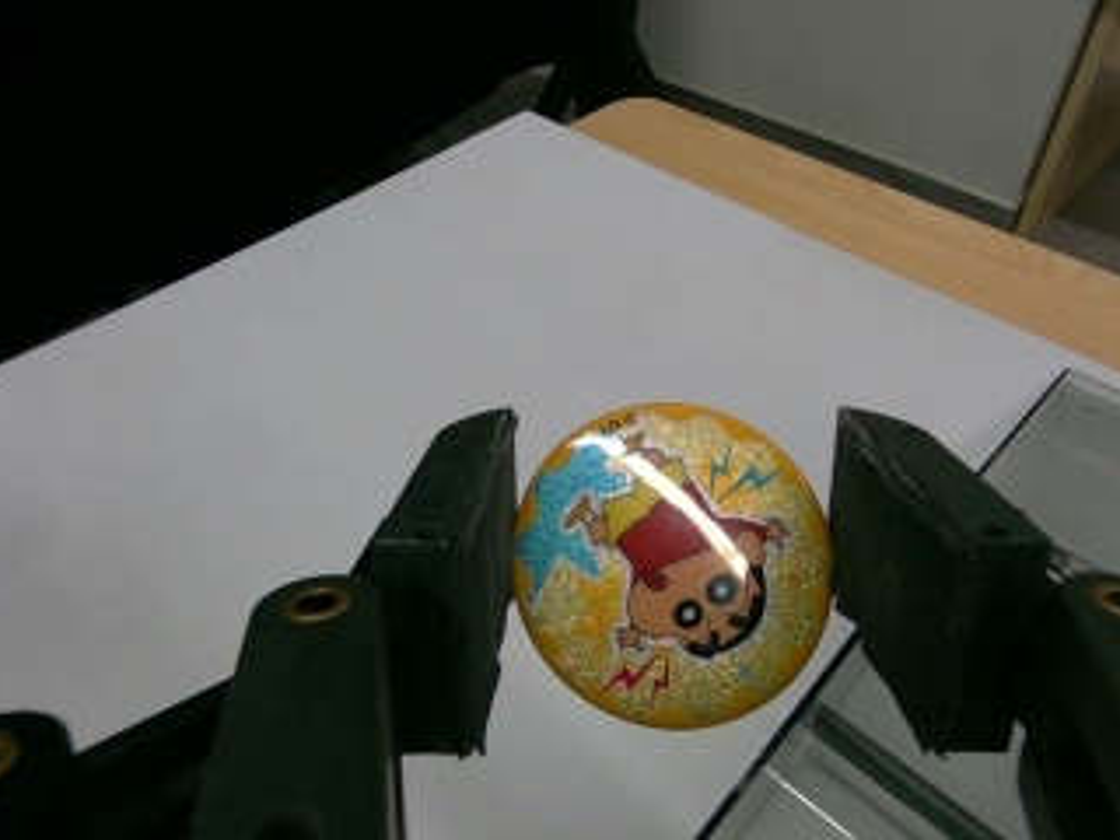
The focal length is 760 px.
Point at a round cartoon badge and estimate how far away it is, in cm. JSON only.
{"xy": [670, 533], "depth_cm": 8.8}
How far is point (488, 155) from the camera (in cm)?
43.2
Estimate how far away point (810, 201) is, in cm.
42.6
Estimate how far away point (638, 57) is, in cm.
137.3
